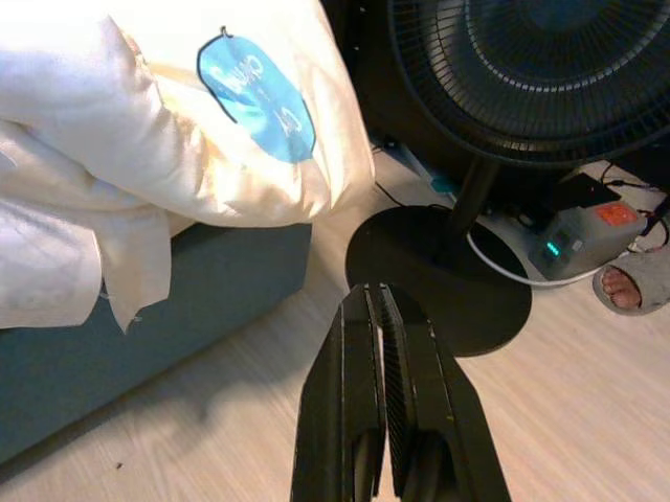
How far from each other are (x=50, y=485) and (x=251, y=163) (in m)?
0.49

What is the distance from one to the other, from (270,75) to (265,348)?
1.491 feet

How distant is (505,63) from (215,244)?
0.36 metres

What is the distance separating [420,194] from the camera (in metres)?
0.92

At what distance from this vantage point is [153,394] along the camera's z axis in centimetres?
57.2

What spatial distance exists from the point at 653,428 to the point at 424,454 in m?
0.76

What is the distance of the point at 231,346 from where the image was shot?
63.3 cm

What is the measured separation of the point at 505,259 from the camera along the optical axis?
31.32 inches

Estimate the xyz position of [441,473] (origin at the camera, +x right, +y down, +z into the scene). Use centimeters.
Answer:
(1.6, 3.5, 6.5)

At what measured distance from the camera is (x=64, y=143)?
18.7 cm

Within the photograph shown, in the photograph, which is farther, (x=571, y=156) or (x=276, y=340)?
(x=276, y=340)

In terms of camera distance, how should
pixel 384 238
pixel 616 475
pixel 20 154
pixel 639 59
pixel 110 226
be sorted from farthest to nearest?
1. pixel 384 238
2. pixel 616 475
3. pixel 639 59
4. pixel 110 226
5. pixel 20 154

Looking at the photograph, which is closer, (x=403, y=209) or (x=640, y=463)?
(x=640, y=463)

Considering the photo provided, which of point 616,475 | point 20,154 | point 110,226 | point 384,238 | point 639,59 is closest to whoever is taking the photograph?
point 20,154

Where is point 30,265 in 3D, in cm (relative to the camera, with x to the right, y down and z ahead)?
(-15.4, 1.0, 21.2)

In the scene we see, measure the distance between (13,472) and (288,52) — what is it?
1.833ft

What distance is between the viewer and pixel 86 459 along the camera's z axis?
0.51 metres

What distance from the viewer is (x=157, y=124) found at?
0.20 metres

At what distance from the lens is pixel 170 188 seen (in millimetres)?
220

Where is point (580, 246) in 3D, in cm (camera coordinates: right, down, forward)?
(42.7, 0.3, 74.2)

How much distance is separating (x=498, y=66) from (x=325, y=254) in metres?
0.43

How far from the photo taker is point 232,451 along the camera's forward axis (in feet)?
1.77
